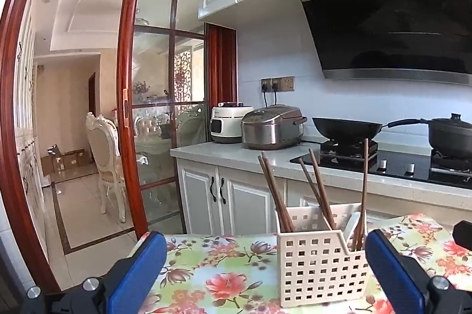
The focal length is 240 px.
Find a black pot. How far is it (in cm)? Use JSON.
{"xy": [454, 135], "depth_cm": 64.7}
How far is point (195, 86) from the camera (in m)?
1.611
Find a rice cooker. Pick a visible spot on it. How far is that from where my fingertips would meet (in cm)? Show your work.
Where the fingertips would meet: pixel (265, 228), depth ≈ 13.1 cm
Rice cooker: pixel (273, 128), depth ≈ 117.1 cm
Forward = object depth - fingertip depth = 117.1 - 13.1 = 104.0 cm
Right of the fingertips ≈ 3.5 cm
Down from the fingertips ≈ -21.8 cm
Total distance = √(forward² + right² + down²) = √(104.0² + 3.5² + (-21.8)²) = 106.3 cm
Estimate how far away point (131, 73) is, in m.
1.144
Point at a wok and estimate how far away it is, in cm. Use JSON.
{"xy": [347, 130], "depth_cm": 88.9}
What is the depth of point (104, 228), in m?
1.913
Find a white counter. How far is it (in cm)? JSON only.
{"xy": [236, 155], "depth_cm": 109.9}
